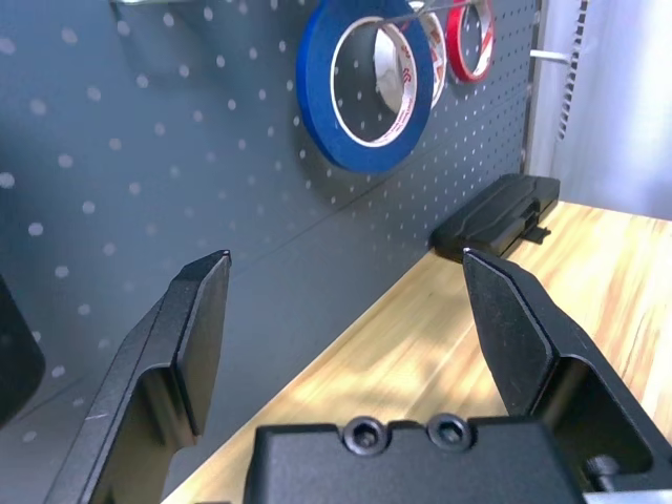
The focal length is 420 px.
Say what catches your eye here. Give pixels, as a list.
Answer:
- blue tape ring [369,84]

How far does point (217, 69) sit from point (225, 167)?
5.7cm

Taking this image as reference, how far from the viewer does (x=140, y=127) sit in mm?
214

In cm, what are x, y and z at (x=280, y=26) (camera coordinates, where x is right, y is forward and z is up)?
(-3.5, 26.7, 14.7)

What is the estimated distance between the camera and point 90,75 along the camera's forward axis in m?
0.19

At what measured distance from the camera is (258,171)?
11.13 inches

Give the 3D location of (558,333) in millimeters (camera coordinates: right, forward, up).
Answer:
(46, 85, -17)

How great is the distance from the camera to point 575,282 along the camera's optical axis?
0.48m

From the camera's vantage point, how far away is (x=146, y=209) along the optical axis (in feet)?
0.75

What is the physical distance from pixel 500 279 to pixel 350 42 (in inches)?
10.81

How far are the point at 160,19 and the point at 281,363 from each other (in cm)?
26.0

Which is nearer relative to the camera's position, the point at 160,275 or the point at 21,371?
the point at 21,371

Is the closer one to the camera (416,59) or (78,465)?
(78,465)

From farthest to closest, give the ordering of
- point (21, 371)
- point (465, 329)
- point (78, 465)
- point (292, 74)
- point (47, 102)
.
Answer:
point (465, 329) → point (292, 74) → point (47, 102) → point (21, 371) → point (78, 465)

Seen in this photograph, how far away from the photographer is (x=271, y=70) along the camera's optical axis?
27.0 cm

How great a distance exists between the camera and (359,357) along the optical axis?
0.39 m

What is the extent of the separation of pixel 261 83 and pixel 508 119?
1.645ft

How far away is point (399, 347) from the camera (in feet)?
1.32
